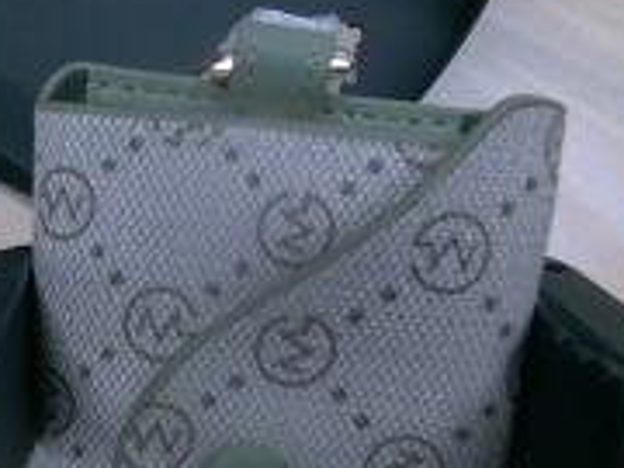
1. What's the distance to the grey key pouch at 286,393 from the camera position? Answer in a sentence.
Measured from the camera, the grey key pouch at 286,393 is 3 inches away.
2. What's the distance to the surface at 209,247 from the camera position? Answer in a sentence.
Measured from the camera, the surface at 209,247 is 3 inches away.
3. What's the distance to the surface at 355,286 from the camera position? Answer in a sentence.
Measured from the camera, the surface at 355,286 is 3 inches away.
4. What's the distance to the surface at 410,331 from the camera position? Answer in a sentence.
Measured from the camera, the surface at 410,331 is 3 inches away.
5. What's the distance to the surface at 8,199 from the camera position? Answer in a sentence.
Measured from the camera, the surface at 8,199 is 7 inches away.
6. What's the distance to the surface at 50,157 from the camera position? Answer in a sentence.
Measured from the camera, the surface at 50,157 is 3 inches away.
